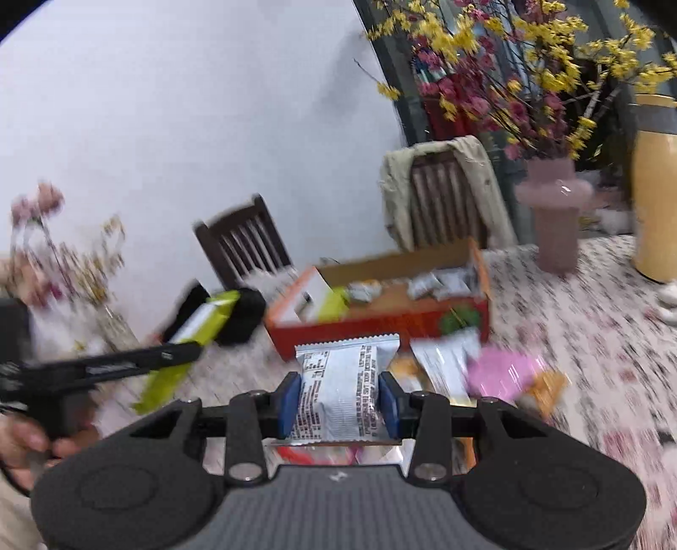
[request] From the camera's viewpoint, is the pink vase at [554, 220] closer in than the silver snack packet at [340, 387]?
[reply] no
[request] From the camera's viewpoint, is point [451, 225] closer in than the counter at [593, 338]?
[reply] no
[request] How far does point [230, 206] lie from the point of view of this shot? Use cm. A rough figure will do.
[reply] around 115 cm
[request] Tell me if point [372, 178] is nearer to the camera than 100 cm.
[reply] no
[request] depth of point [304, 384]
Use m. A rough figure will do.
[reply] around 0.14 m
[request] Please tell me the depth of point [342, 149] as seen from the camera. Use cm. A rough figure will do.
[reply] around 173 cm
